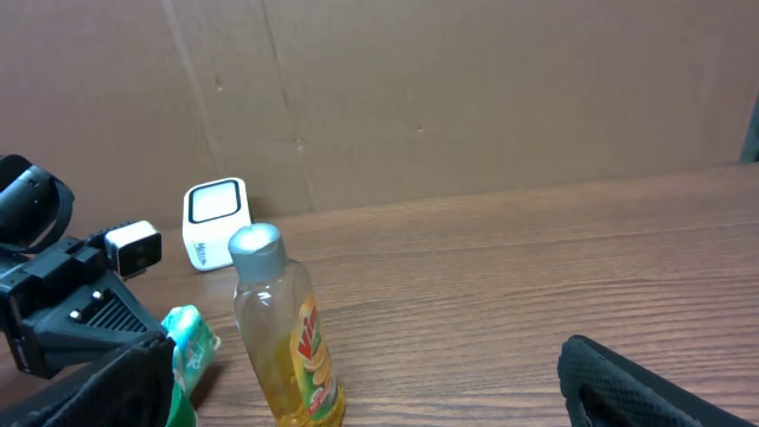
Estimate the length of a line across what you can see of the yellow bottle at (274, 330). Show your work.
Actual span ≈ 4.9 cm
Opposite edges: (243, 340), (319, 317)
Span in pixels = sqrt((319 - 243)^2 + (340 - 317)^2) = 79 px
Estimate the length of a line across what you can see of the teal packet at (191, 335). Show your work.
Actual span ≈ 5.9 cm
Opposite edges: (185, 306), (201, 375)
Span in pixels = sqrt((201 - 185)^2 + (375 - 306)^2) = 71 px
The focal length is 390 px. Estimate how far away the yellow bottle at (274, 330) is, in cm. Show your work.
Depth = focal length * actual span / span in pixels = 390 * 4.9 / 79 = 24.2 cm
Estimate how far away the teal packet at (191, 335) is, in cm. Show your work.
Depth = focal length * actual span / span in pixels = 390 * 5.9 / 71 = 32.4 cm
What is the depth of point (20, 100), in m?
0.62
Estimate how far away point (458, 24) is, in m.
0.52
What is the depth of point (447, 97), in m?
0.57
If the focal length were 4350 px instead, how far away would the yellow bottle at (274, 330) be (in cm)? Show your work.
Depth = focal length * actual span / span in pixels = 4350 * 4.9 / 79 = 269.8 cm
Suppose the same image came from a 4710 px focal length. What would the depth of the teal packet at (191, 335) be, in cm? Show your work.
Depth = focal length * actual span / span in pixels = 4710 * 5.9 / 71 = 391.4 cm
